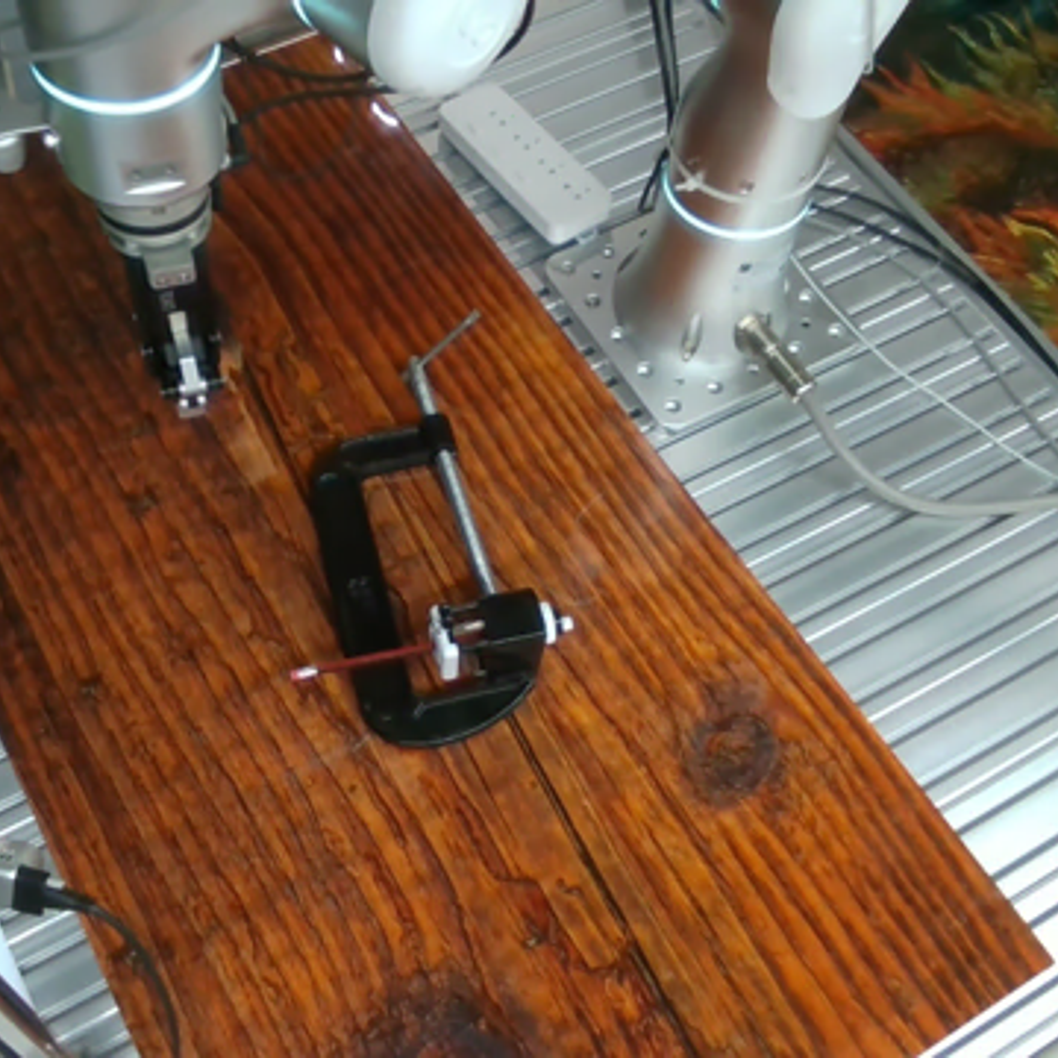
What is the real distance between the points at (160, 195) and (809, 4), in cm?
45.6
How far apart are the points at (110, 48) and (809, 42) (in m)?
0.497
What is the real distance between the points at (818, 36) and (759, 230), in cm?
20.8
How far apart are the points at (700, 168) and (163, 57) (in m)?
0.526
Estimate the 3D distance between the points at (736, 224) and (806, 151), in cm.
8.4
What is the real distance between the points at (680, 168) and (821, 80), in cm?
15.1
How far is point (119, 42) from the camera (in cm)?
66.9
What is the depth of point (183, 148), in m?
0.741
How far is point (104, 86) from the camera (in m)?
0.692
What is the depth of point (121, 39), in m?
0.667
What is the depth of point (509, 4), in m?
0.671
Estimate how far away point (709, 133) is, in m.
1.042
